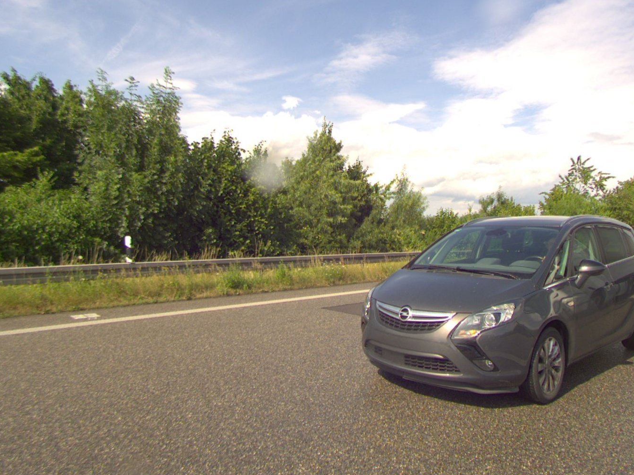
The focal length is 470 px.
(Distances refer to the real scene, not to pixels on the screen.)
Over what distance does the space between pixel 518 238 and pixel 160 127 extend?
34.0 ft

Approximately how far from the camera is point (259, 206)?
15477mm

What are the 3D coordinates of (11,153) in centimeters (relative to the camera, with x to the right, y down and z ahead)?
(-1098, -292, 1690)

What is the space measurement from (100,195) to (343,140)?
13.1 metres

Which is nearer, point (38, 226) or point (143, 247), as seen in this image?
point (38, 226)

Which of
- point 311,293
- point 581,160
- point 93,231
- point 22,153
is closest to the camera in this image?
point 311,293

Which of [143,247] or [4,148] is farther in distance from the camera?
[4,148]

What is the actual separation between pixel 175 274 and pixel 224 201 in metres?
4.56

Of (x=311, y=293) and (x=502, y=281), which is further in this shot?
(x=311, y=293)

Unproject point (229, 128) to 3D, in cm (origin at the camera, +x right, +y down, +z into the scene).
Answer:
(-304, -363, 1622)

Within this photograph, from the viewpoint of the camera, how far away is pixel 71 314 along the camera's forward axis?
26.8 ft

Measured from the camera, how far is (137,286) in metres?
9.96

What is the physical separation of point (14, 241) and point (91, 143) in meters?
3.35

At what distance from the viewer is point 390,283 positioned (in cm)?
484

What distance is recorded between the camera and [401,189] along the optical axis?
23885 mm

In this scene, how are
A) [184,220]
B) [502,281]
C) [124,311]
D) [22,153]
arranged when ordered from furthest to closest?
[22,153] > [184,220] > [124,311] > [502,281]

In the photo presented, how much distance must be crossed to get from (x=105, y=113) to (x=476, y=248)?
11.3m

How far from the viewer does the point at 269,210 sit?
1577 centimetres

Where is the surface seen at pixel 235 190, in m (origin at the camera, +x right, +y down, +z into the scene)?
(-2.63, -1.46, 15.25)

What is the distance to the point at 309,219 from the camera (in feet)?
58.6

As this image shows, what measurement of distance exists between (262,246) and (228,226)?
1327 millimetres

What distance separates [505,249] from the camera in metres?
6.31

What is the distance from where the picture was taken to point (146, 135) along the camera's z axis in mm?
13546
